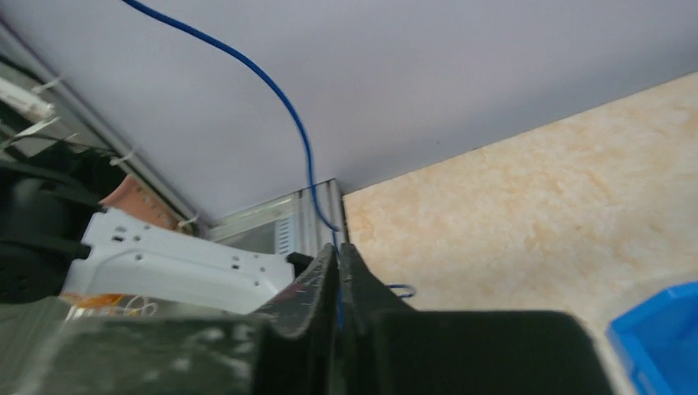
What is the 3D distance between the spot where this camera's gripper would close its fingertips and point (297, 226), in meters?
0.517

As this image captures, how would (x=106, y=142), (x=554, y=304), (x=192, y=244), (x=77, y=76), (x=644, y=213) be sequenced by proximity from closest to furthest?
1. (x=192, y=244)
2. (x=554, y=304)
3. (x=644, y=213)
4. (x=77, y=76)
5. (x=106, y=142)

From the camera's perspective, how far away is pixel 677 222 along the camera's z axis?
1.431 ft

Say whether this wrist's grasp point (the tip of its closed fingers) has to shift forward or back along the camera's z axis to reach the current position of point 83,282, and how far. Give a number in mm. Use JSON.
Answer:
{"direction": "forward", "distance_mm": 130}

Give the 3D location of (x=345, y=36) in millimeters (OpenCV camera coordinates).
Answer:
(-6, -238, 517)

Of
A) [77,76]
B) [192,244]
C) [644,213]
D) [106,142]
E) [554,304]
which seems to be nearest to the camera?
[192,244]

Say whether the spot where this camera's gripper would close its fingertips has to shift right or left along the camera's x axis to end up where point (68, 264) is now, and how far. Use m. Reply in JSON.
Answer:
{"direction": "left", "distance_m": 0.212}

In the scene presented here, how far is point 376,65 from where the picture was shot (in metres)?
0.555

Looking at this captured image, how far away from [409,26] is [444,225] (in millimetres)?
301

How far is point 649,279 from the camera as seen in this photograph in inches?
16.05

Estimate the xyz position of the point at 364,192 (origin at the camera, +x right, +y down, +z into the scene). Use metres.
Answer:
(0.028, -0.013, 0.661)

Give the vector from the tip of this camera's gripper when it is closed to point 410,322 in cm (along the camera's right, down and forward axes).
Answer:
(1.0, -0.9, -11.6)

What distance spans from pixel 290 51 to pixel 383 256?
0.339m

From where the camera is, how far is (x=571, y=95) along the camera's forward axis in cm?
63.4

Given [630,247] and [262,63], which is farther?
[262,63]

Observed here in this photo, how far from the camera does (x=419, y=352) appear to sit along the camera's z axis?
3.1 cm

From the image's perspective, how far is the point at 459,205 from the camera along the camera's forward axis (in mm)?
568

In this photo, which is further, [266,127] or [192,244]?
[266,127]

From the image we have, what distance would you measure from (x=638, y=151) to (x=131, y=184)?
0.827 metres

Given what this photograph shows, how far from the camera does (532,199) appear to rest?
52.9cm

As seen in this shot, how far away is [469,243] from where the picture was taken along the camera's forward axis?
20.42 inches

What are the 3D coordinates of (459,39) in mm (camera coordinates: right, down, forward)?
(169, -246, 541)

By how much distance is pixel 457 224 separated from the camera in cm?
54.7

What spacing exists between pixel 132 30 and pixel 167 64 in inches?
2.22

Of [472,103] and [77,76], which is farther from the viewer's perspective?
[472,103]

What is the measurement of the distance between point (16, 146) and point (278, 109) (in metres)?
0.386

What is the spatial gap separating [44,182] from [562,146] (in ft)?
2.179
